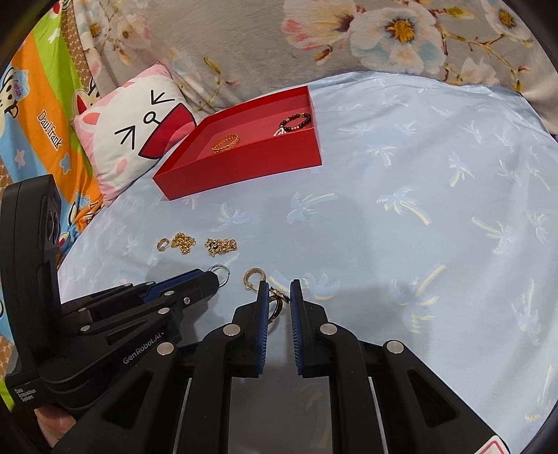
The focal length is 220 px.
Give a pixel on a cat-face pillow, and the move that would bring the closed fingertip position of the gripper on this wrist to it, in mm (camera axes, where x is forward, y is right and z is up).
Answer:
(136,140), offset (299, -372, 281)

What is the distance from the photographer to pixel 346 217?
0.180 metres

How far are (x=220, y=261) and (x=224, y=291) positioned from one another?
0.033 meters

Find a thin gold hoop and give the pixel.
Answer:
(278, 302)

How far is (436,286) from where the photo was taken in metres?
0.114

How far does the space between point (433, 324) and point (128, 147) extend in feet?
2.125

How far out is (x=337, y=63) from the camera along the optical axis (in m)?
0.374

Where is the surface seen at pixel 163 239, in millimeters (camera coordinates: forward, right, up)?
(243, -147, -5)

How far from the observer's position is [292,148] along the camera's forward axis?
230 mm

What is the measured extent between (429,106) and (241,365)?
1.380ft

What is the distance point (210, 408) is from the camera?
0.136ft

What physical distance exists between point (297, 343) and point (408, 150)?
0.250 metres

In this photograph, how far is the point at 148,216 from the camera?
0.302 metres

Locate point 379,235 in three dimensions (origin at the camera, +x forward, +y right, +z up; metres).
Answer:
(0.157, 0.078, -0.001)

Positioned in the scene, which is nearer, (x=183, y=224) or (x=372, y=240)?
(x=372, y=240)

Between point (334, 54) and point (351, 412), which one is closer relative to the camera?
point (351, 412)

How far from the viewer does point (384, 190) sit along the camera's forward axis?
0.187 metres

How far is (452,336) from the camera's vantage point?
89 millimetres

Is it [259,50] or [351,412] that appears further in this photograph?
[259,50]
